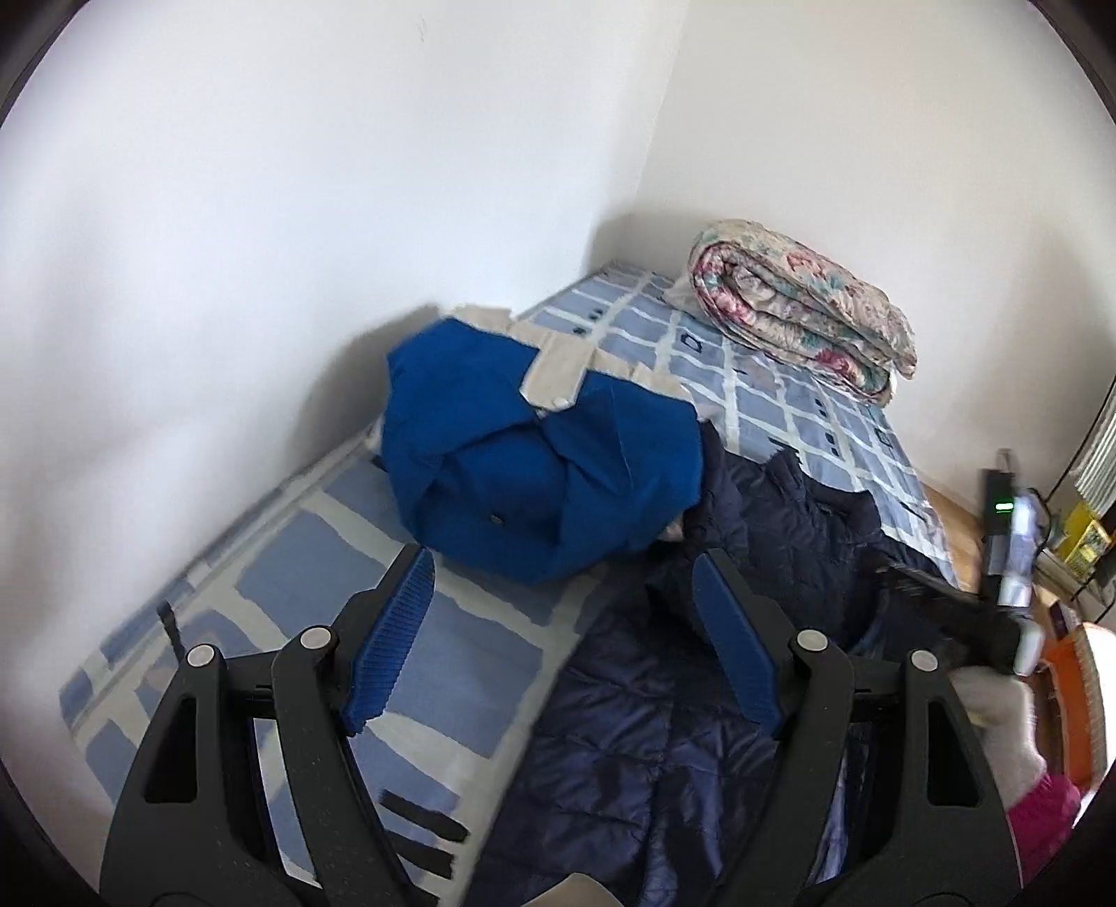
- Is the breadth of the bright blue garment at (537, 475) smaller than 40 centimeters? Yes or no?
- Yes
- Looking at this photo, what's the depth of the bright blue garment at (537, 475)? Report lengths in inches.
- About 14.4 inches
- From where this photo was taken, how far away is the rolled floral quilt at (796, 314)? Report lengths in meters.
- About 0.985 meters
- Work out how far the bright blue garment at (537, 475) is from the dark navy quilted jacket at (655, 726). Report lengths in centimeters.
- About 23.4 centimeters
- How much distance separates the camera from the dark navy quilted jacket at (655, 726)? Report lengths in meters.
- About 0.283 meters
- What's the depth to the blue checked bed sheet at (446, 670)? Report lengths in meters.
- About 0.301 meters
